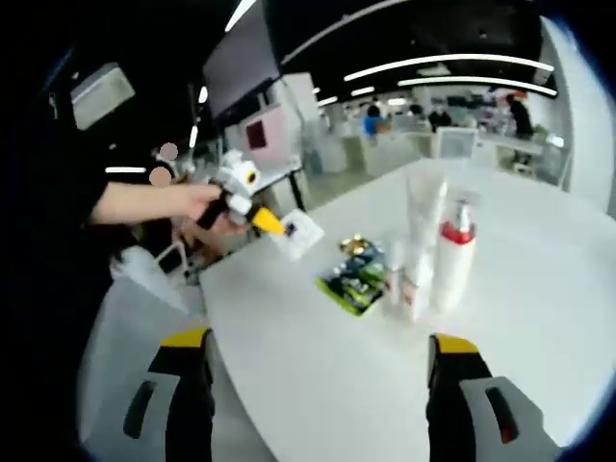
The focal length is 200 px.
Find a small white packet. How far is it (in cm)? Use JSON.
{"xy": [304, 233], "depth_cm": 30.6}
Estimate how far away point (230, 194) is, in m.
0.310
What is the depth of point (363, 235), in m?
0.462
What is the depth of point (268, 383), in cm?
21.2
